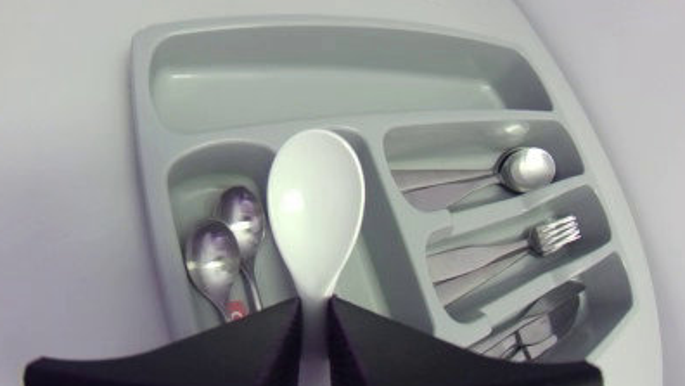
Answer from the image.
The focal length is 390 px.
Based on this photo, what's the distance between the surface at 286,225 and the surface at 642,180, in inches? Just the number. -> 23.4
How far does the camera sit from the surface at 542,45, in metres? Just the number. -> 0.557
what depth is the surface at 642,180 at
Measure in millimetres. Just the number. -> 473
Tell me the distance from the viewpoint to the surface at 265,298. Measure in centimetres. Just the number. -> 19.4
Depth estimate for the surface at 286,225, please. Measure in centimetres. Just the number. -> 11.9
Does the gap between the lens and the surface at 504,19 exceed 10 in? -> Yes.
